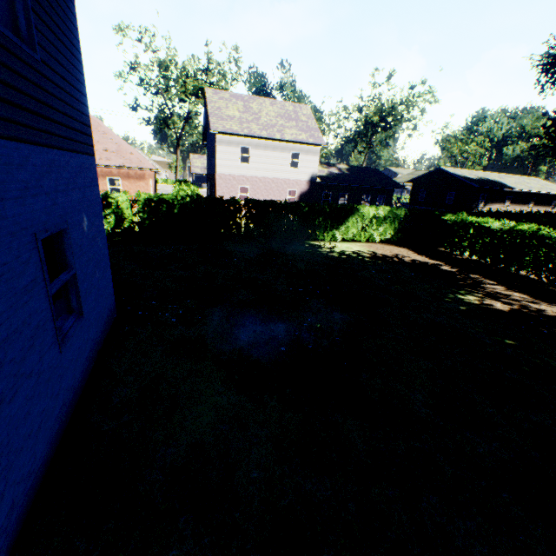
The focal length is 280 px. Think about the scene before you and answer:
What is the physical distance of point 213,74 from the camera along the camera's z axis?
3594cm

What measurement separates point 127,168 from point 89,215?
2176 cm

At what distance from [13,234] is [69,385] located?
228 centimetres

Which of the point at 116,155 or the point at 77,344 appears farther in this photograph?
the point at 116,155

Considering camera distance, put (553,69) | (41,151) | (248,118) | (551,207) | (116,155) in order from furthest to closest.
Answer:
(551,207), (553,69), (248,118), (116,155), (41,151)

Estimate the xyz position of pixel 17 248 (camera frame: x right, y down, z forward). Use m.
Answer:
(-2.63, -0.30, 2.81)

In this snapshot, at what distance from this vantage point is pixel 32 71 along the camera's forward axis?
10.6 feet

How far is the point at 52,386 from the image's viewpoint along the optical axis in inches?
134

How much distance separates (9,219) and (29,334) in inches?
47.5

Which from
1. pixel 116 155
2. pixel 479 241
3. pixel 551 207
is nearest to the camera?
pixel 479 241

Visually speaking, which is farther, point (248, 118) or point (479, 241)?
point (248, 118)

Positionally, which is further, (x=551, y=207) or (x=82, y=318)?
(x=551, y=207)

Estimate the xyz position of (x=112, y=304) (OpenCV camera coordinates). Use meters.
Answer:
(-3.81, 0.61, 6.40)

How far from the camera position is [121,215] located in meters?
13.0

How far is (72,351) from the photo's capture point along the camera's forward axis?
13.3ft

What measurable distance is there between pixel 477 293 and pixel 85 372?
1181cm

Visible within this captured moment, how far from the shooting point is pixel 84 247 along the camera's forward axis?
4.73 m

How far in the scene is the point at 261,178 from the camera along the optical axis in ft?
88.6

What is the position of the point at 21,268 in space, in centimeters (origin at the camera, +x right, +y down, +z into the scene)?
(-264, -9, 286)

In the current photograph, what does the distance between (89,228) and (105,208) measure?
918 centimetres

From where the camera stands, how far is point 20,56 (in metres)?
3.00

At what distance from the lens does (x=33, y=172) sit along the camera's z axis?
10.4 feet

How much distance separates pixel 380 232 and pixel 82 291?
636 inches
